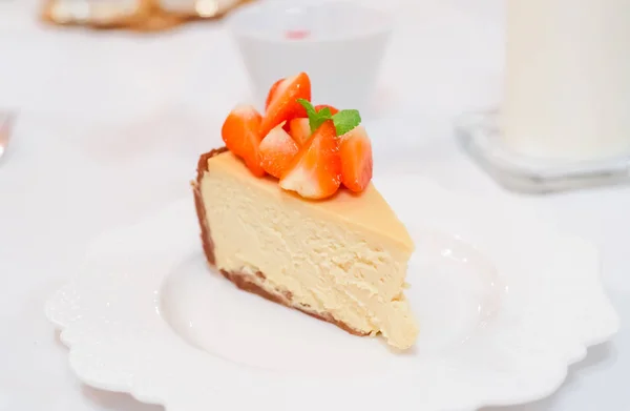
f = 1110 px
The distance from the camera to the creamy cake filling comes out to 0.474 m.
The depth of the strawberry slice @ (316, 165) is 0.453 m.
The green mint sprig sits 0.464 m from the camera.
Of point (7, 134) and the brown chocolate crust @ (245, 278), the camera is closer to the brown chocolate crust @ (245, 278).
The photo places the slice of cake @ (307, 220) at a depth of 0.467 m.
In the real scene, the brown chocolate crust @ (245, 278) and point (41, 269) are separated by 0.092 m, point to point.
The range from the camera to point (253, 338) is 0.452 m.
